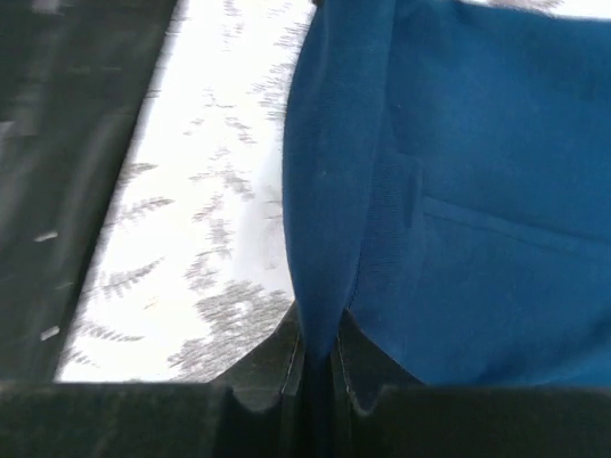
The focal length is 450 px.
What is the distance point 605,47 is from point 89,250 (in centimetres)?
27.4

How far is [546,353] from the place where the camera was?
20.0 centimetres

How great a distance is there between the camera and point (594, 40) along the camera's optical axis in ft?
0.674

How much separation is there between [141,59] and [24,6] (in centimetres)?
7.2

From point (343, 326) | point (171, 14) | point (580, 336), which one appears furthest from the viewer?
point (171, 14)

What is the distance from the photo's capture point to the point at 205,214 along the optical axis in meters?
0.230

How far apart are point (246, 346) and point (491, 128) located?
15.9 centimetres

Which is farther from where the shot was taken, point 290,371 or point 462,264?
point 462,264

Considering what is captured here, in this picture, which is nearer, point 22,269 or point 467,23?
point 467,23

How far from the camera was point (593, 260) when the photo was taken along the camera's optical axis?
203 mm

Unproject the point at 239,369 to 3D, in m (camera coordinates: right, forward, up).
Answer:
(-0.013, 0.086, -0.027)

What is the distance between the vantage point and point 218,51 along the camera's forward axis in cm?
23.4

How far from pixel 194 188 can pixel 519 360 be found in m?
0.179

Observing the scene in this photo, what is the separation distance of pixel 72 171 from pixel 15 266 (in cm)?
6.0

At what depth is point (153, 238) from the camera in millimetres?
233

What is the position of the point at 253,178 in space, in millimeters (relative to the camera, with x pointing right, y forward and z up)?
(-26, 228, 25)

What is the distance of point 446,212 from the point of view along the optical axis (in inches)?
8.23

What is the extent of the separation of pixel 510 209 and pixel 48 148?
0.239m

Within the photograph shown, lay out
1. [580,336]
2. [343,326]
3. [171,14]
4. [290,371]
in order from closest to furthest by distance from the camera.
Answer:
[290,371], [343,326], [580,336], [171,14]

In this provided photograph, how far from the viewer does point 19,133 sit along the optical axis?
247 mm

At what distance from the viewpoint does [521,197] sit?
0.681 feet

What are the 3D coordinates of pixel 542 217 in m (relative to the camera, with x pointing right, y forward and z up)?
(0.112, 0.207, 0.006)

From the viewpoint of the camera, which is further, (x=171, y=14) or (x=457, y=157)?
(x=171, y=14)
